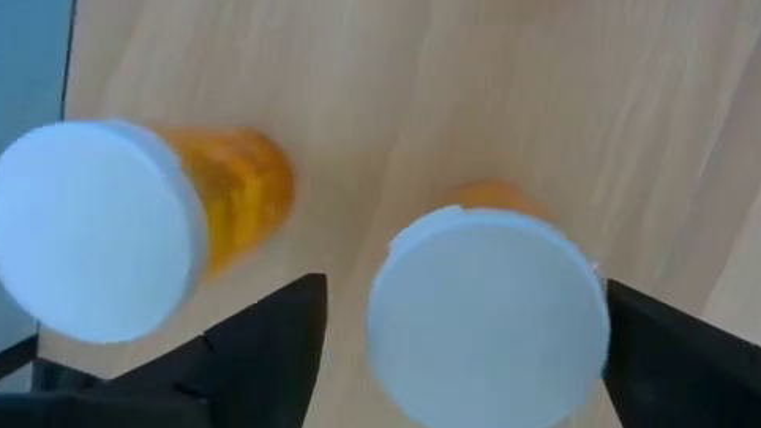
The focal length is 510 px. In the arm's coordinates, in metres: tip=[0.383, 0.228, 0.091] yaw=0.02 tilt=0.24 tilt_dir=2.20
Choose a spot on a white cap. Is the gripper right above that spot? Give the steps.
White cap: pixel (90, 206)
Going straight down, the gripper lands at: (460, 302)
Gap right in the picture ≈ -0.069 m
Gap up in the picture ≈ 0.022 m
Picture right, in the arm's axes = (cos(yaw), sin(yaw)) = (cos(0.02), sin(0.02)) = (1.000, 0.020)
Picture up, in the arm's axes = (-sin(yaw), cos(yaw)) = (-0.020, 1.000)
Move = gap right * picture right + gap up * picture up = -0.069 * (1.000, 0.020) + 0.022 * (-0.020, 1.000) = (-0.069, 0.021) m
New position = tip + move = (0.383, 0.228) + (-0.069, 0.021) = (0.314, 0.249) m
Length of the move = sqrt((-0.069)^2 + 0.021^2) = 0.072 m
Lined up (within 0.02 m)? 0.072 >= 0.02, so no
